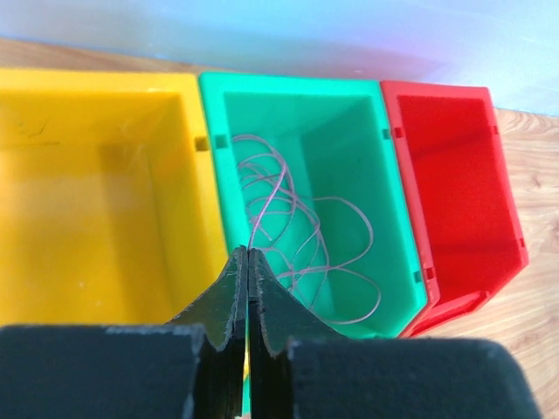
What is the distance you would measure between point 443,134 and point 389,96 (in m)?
0.12

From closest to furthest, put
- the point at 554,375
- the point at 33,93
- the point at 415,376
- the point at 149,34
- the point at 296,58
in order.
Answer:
1. the point at 415,376
2. the point at 33,93
3. the point at 149,34
4. the point at 296,58
5. the point at 554,375

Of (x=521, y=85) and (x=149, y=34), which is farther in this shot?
(x=521, y=85)

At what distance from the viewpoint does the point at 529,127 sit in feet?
1.61

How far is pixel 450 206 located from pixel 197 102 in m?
0.26

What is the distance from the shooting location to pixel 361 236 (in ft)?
0.85

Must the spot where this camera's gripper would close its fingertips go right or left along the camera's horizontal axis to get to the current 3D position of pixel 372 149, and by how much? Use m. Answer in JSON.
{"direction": "right", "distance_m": 0.070}

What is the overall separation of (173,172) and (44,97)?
0.07m

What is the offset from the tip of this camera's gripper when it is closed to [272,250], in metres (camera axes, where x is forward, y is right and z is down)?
(0.118, 0.007, 0.010)

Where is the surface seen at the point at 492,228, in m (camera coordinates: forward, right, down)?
(0.321, 0.173, 0.015)

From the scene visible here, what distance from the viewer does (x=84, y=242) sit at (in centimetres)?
20.7

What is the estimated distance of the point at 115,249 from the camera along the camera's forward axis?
21.6cm

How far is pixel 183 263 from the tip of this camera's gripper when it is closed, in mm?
62

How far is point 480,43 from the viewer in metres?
0.29

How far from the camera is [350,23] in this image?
244 millimetres

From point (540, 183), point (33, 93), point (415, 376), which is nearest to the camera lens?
point (415, 376)

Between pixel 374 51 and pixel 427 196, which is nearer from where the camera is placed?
pixel 374 51

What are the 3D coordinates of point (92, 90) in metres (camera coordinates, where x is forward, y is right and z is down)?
(0.155, -0.080, -0.051)

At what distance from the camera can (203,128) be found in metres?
0.18

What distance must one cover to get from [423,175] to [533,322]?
22.6cm

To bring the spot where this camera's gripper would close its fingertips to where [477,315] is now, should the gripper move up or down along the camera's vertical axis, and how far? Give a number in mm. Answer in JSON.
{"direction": "down", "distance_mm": 86}

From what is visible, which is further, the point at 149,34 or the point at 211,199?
the point at 149,34

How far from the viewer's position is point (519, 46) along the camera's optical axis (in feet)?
1.02

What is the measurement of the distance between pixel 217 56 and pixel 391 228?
0.539 feet

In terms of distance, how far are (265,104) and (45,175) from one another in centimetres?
12.9

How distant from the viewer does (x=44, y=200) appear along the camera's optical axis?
0.20 m

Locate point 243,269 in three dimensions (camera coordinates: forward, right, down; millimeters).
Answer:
(116, -11, 19)
